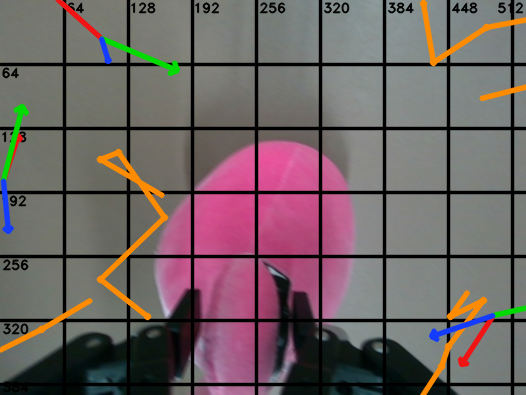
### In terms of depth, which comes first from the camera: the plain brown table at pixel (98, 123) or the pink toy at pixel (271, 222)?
The pink toy.

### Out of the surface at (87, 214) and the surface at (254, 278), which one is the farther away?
The surface at (87, 214).

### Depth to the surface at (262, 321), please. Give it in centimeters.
12.8 cm.

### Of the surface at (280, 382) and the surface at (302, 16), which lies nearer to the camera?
The surface at (280, 382).

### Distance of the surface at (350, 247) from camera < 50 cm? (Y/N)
Y.

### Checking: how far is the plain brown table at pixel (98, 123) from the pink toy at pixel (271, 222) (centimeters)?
22.3 cm.

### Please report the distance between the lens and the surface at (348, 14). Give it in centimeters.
24.6 cm.

